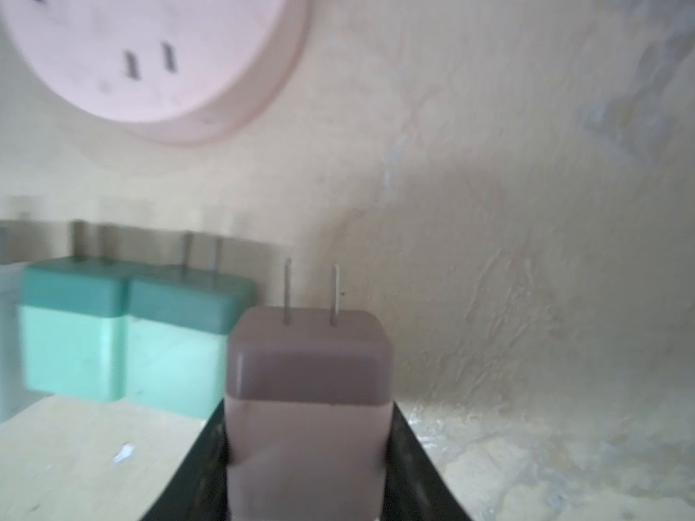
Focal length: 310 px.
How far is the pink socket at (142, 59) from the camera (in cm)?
10.4
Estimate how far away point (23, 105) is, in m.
0.134
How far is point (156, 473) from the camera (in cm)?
14.1
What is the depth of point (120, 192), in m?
0.132
